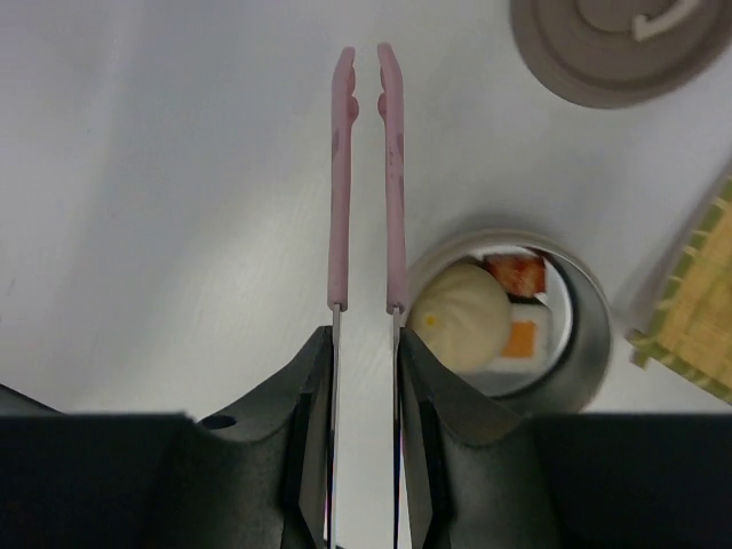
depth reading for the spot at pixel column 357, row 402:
30.1 centimetres
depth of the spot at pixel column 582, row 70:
23.4 centimetres
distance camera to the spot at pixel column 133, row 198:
28.3 centimetres
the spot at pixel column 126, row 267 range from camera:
29.4 centimetres
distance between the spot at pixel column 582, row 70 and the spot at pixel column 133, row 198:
27.4 centimetres
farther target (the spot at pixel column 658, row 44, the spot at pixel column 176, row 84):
The spot at pixel column 176, row 84
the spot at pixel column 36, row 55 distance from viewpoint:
26.8 centimetres
